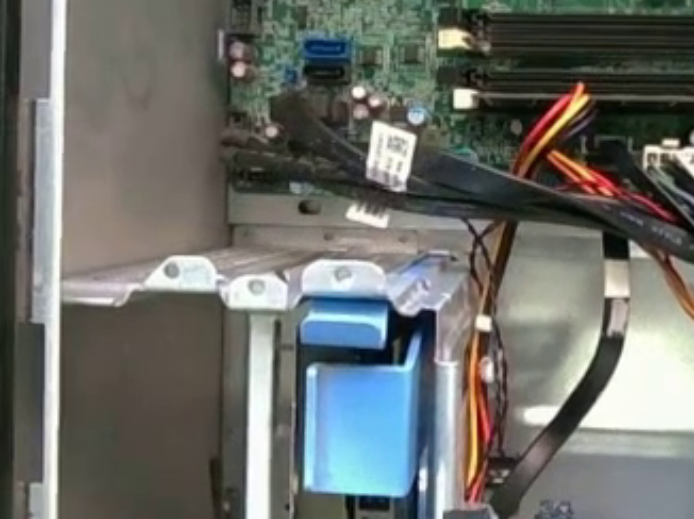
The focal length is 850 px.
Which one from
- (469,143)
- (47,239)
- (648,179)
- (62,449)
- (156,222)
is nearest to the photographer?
(47,239)

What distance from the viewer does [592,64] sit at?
0.287 metres

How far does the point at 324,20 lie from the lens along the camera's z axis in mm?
311

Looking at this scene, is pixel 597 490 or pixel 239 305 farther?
pixel 597 490

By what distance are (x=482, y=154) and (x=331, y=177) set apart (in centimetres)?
7.3

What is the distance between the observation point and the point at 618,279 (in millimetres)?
254

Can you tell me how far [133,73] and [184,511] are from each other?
0.149 metres

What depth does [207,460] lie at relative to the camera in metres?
0.327

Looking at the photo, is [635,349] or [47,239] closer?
[47,239]

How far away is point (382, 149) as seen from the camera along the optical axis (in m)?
0.236

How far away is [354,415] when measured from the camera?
0.176 metres

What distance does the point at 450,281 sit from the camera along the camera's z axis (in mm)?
227

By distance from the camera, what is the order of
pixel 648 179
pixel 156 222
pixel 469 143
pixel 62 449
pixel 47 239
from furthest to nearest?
pixel 469 143 → pixel 156 222 → pixel 648 179 → pixel 62 449 → pixel 47 239

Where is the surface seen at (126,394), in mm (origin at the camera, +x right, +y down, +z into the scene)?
(-63, 39, 259)

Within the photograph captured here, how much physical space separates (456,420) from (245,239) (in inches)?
6.69

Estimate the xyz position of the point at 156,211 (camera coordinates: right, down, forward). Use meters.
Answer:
(-0.058, -0.015, 0.269)

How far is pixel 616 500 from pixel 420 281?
0.164 metres

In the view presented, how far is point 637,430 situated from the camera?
316mm

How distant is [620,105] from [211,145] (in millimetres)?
146

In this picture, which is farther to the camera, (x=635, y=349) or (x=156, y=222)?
(x=635, y=349)

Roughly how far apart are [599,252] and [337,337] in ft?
0.558

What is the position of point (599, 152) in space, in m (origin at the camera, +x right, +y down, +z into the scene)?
(0.080, -0.034, 0.261)

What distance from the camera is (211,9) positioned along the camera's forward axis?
0.998 feet
